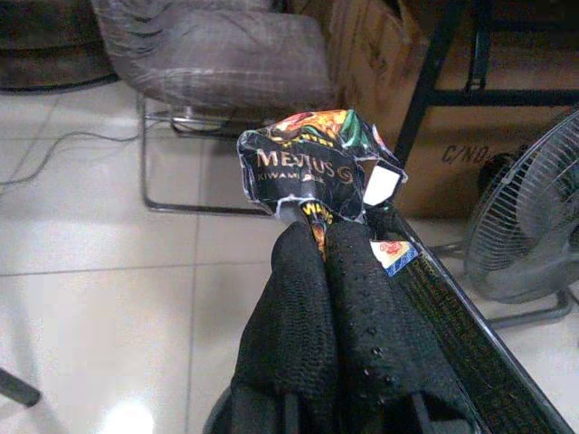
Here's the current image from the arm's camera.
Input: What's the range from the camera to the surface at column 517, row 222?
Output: 25.1 in
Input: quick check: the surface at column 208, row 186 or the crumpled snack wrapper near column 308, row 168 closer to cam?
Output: the crumpled snack wrapper near column 308, row 168
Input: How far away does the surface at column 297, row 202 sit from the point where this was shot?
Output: 4.0 in
